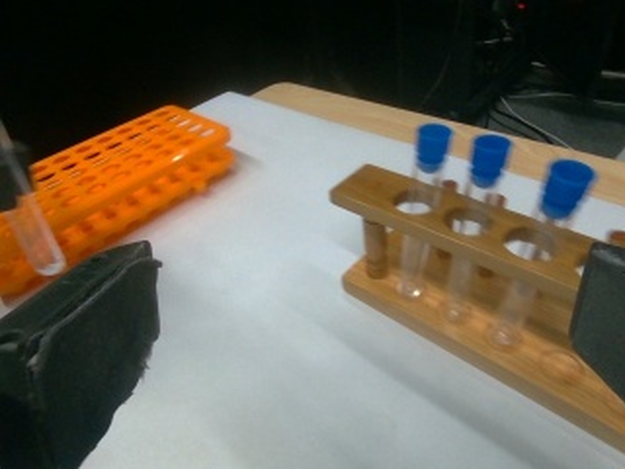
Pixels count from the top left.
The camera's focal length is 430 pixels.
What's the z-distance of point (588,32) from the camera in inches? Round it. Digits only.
54

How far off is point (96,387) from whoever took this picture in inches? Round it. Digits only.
3

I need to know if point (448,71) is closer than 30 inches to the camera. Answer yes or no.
No

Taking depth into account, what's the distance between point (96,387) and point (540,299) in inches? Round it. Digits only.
10

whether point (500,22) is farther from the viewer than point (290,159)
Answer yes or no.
Yes

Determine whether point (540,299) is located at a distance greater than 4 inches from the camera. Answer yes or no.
Yes

